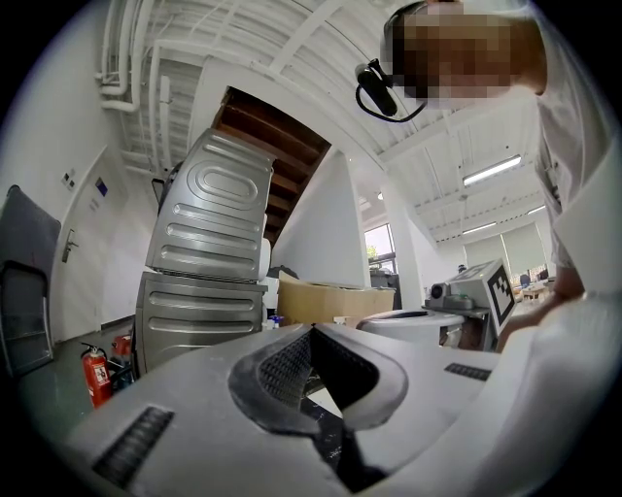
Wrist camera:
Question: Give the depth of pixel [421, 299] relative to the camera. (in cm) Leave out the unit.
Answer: 136.6

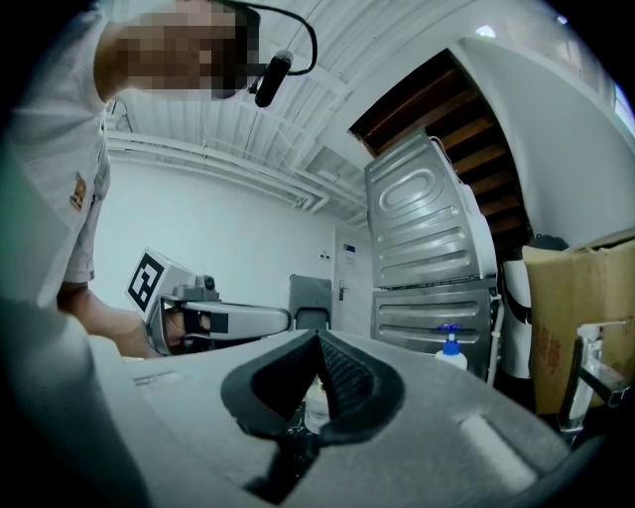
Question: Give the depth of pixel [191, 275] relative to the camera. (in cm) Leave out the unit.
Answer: 16.2

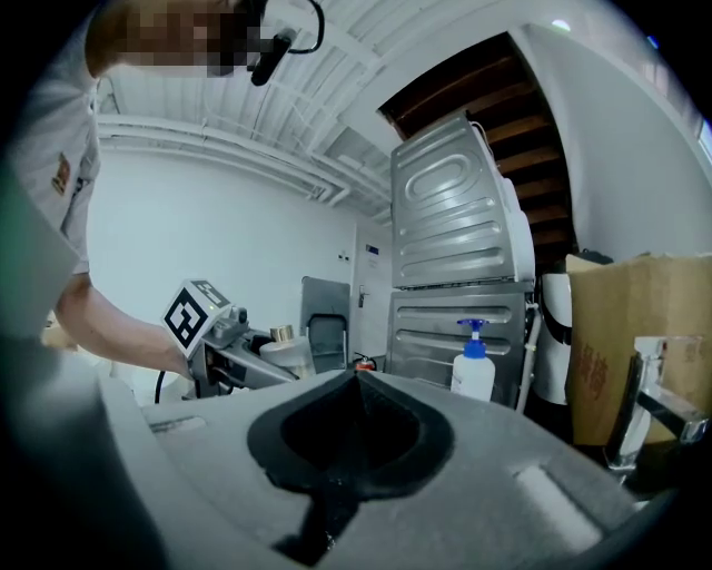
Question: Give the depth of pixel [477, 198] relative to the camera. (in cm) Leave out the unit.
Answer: 47.7

